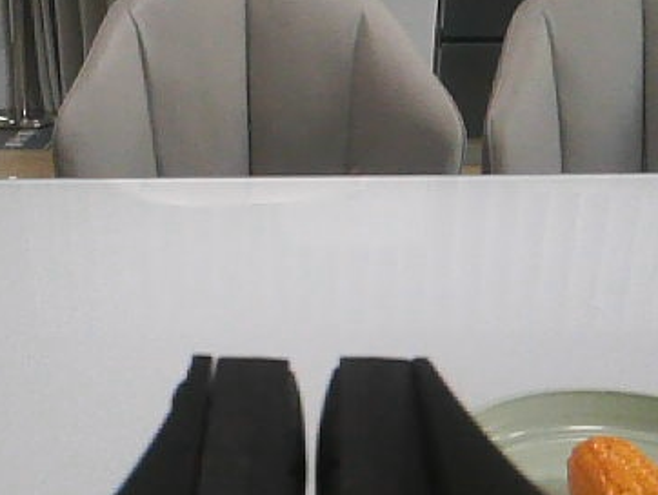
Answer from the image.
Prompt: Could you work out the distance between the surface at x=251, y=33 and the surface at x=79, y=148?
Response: Approx. 28.3 centimeters.

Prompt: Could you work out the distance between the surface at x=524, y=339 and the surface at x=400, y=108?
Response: Approx. 56.6 centimeters.

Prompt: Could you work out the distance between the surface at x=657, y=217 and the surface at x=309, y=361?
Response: Approx. 39.8 centimeters.

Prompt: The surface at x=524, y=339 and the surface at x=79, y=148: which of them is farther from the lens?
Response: The surface at x=79, y=148.

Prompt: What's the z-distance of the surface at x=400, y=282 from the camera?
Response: Approx. 65.2 centimeters.

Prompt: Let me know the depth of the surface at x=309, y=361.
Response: Approx. 54.2 centimeters.

